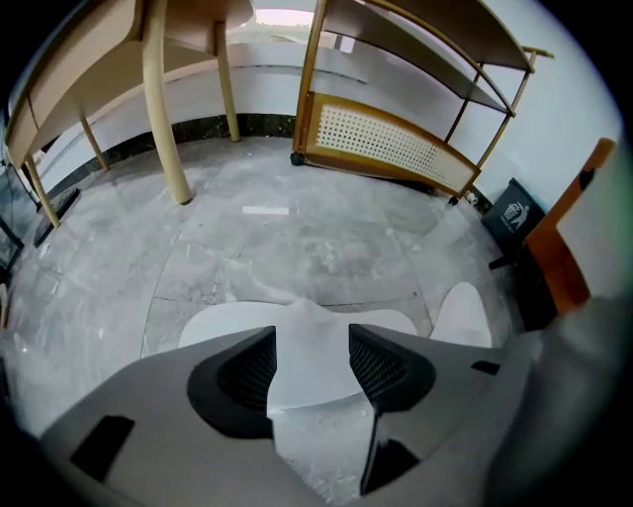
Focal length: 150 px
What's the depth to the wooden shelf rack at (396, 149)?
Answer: I'd say 12.6 inches.
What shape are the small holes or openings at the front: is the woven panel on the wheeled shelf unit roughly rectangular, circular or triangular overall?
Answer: The woven panel is roughly rectangular.
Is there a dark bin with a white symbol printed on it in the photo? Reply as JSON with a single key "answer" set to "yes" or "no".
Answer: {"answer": "yes"}
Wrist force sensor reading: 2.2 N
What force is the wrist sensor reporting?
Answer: 2.2 N
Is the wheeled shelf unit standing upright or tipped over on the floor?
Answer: Standing upright
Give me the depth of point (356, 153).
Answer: Roughly 13.1 inches.
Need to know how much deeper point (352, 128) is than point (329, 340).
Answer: Point (352, 128) is farther by 5.1 inches.
